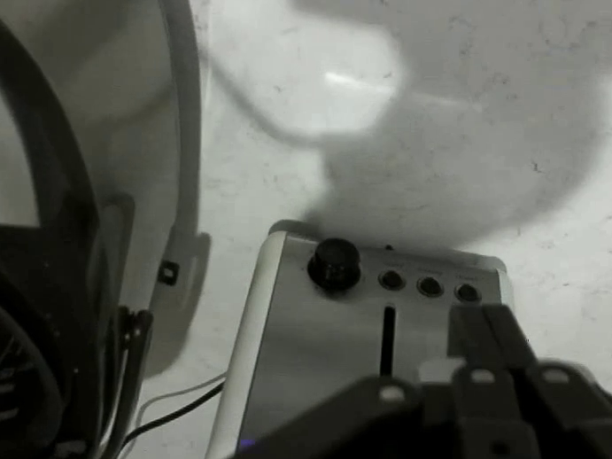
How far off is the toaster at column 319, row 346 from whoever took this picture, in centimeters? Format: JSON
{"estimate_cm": 32.9}
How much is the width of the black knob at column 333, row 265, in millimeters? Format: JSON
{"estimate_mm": 29}
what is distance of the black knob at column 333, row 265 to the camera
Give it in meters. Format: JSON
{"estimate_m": 0.347}
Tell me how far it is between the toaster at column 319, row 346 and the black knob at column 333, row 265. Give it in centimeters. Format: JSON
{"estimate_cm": 4.6}
